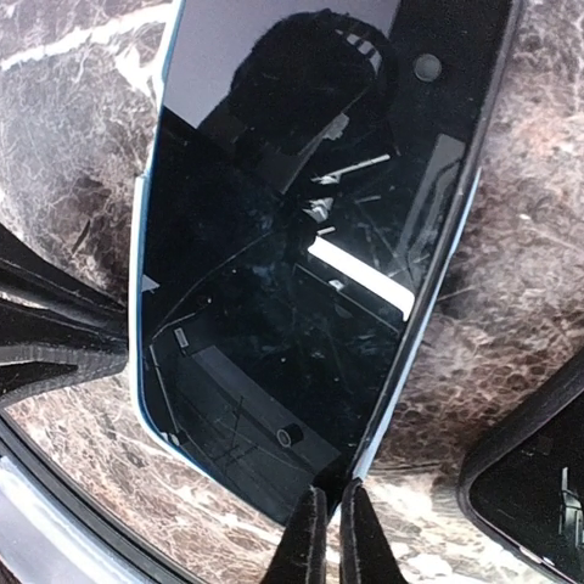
- the phone at pixel (310, 181) forward distance from tips along the gripper's pointing direction: 1.8 centimetres
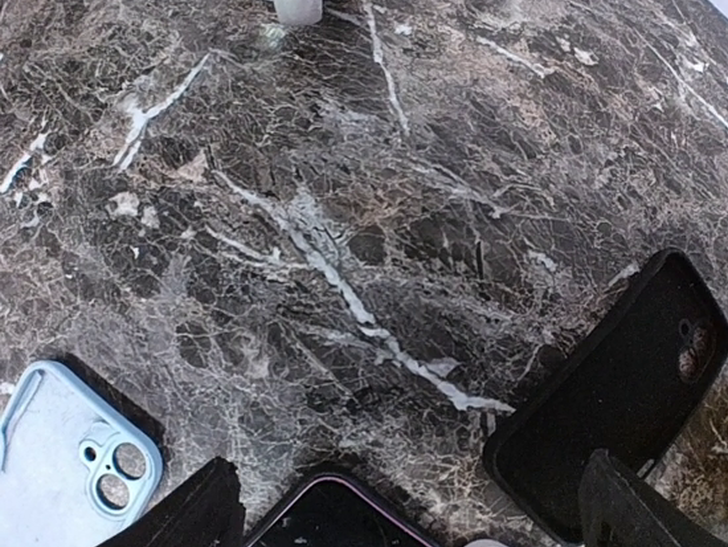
- the light blue phone case at pixel (62, 435) forward distance from tips along the gripper's pointing direction: 3.5 centimetres
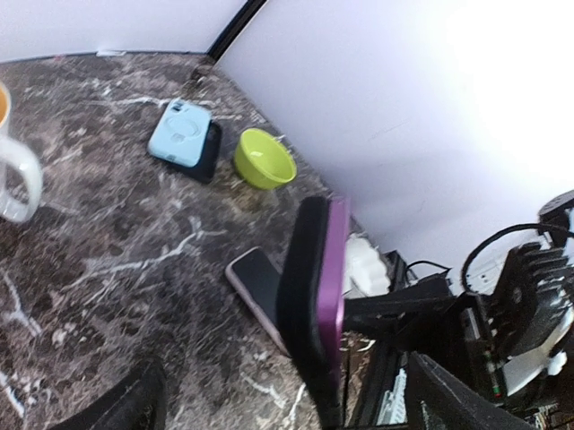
- the mug at pixel (16, 156) forward distance from tips along the gripper's pointing direction: 10.0 centimetres
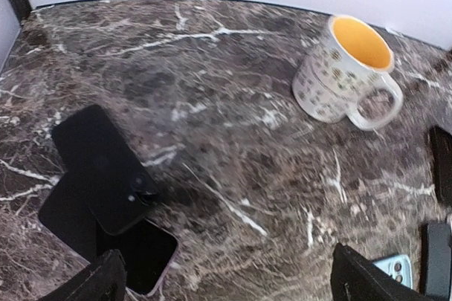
- the phone at pixel (147, 247) forward distance from tips along the gripper's pointing direction: 9.4 centimetres
